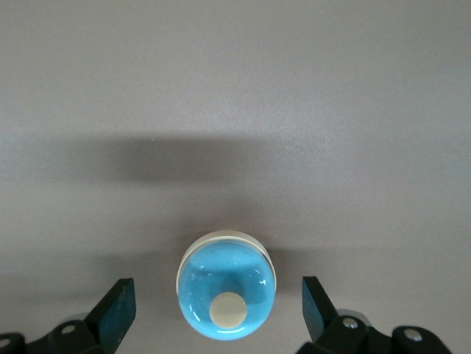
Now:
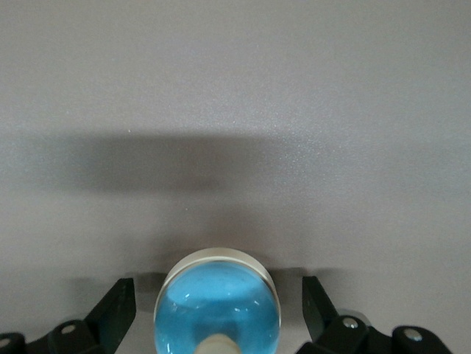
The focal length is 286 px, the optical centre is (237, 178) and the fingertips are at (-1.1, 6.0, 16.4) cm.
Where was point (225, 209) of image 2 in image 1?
[229, 199]
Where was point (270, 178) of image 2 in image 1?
[265, 173]
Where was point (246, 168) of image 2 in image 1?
[245, 166]
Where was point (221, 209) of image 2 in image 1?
[226, 199]
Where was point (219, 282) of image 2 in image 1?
[227, 255]
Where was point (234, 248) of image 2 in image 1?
[239, 231]
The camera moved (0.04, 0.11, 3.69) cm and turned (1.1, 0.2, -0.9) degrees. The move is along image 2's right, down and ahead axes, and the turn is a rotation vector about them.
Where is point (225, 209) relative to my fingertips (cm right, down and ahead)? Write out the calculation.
Match in image 1: (229, 199)
Lens distortion: small
With the camera's turn undone = (229, 199) rotated by (-1.1, -0.2, 0.9) degrees = (228, 204)
Parallax in y = 204 − 209 = -5 px, too small to triangulate
Estimated depth ≈ 15.0 cm
Right of the camera = (x − centre x) × depth ÷ focal length = (225 − 237) × 15.0 ÷ 286 = -0.6 cm
Down from the camera = (y − centre y) × depth ÷ focal length = (209 − 178) × 15.0 ÷ 286 = 1.6 cm
From the fingertips = (right, down, depth) − fingertips = (-0.6, 1.6, 15.0) − (-1.1, 6.0, 16.4) = (0.5, -4.4, -1.4) cm
Between the fingers? no
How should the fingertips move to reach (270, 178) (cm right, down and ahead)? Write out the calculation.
Match in image 1: (265, 173)
Lens distortion: small
With the camera's turn undone = (265, 173) rotated by (-1.1, -0.2, 0.9) degrees = (264, 179)
Parallax in x = 264 − 270 = -6 px, too small to triangulate
Estimated depth ≈ 15.0 cm
Right of the camera = (x − centre x) × depth ÷ focal length = (270 − 237) × 15.0 ÷ 286 = 1.7 cm
Down from the camera = (y − centre y) × depth ÷ focal length = (178 − 178) × 15.0 ÷ 286 = 0.0 cm
From the fingertips = (right, down, depth) − fingertips = (1.7, 0.0, 15.0) − (-1.1, 6.0, 16.4) = (2.8, -6.0, -1.4) cm
Between the fingers? no
